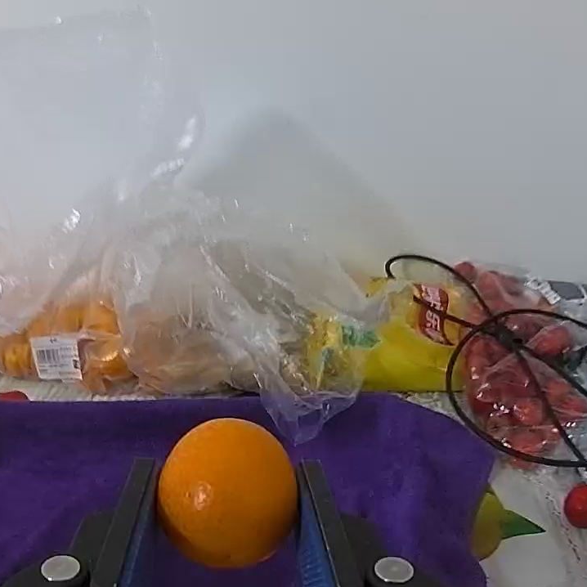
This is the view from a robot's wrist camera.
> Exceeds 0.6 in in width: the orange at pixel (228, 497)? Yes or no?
yes
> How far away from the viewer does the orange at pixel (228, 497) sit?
3.8 in
